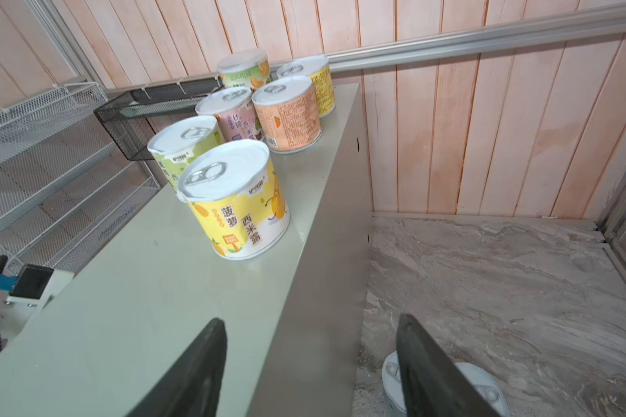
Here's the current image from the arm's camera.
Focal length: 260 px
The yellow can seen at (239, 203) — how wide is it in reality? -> 2.6 inches
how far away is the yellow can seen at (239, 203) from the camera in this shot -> 7.3 inches
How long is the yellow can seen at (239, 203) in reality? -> 3.7 inches
